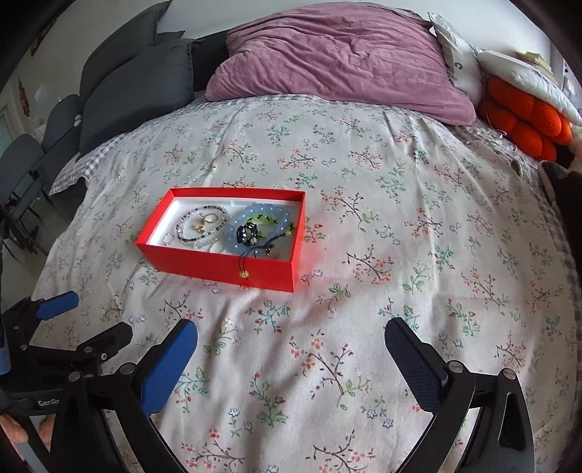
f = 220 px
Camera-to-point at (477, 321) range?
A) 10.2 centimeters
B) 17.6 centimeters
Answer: B
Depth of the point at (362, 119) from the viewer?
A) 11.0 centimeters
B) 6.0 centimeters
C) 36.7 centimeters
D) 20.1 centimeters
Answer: C
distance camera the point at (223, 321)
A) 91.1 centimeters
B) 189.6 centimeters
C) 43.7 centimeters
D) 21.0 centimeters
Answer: D
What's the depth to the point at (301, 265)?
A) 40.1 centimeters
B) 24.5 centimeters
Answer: B
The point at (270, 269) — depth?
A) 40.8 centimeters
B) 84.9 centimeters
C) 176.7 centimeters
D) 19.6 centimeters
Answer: D
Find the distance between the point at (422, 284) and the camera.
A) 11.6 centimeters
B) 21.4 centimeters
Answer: B
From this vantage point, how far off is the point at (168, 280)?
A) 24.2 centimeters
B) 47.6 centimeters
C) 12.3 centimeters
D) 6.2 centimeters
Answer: A
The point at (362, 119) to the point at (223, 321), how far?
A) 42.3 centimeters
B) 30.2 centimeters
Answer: A
